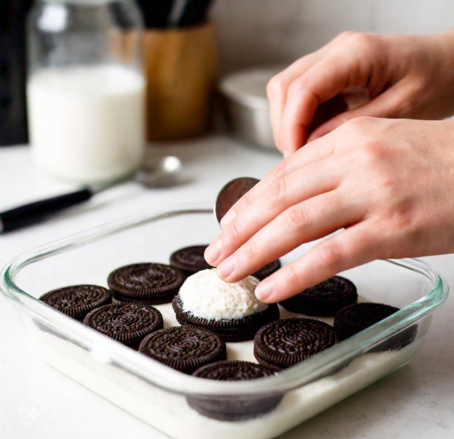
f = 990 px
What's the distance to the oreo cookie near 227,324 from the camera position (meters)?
~0.435 m.
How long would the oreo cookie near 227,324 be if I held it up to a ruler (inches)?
~1.7 in.
